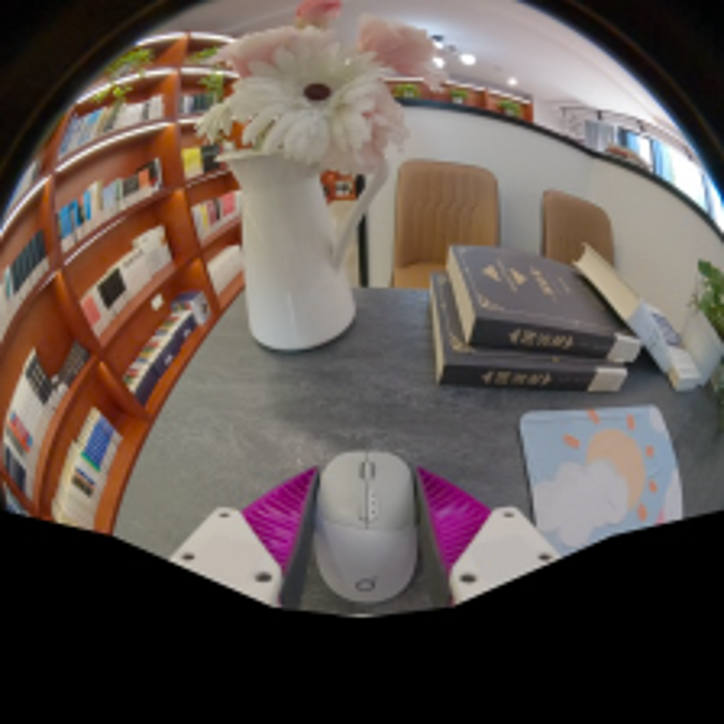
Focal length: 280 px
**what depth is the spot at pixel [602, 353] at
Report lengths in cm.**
Around 21.8cm

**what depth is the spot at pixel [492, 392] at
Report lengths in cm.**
Around 24.4cm

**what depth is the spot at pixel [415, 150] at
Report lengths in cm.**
Around 90.2cm

